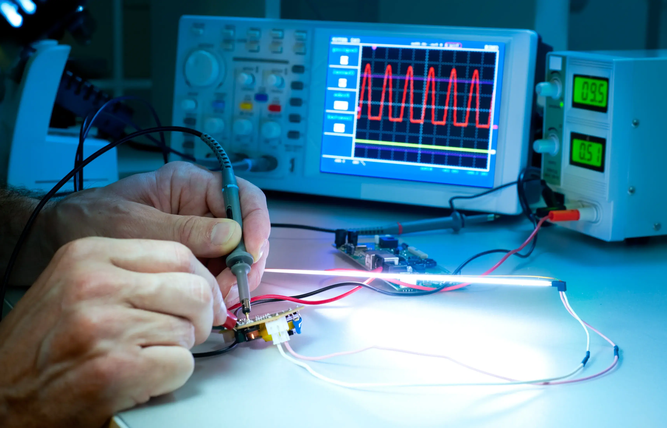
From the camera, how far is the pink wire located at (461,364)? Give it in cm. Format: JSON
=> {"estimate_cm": 58.4}
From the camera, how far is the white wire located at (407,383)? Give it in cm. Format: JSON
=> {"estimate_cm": 55.6}
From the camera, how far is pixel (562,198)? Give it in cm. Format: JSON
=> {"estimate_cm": 85.6}
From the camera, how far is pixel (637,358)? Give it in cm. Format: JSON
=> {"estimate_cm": 59.5}
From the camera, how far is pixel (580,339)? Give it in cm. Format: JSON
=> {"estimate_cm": 62.1}
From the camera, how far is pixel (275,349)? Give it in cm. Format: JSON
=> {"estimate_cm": 59.6}
